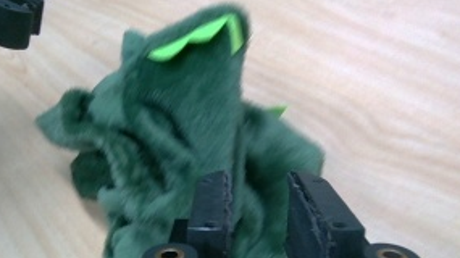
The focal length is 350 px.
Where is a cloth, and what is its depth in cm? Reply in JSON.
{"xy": [168, 145], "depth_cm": 15.5}
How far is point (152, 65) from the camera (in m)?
0.153
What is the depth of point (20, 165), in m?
0.269
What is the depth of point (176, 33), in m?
0.148
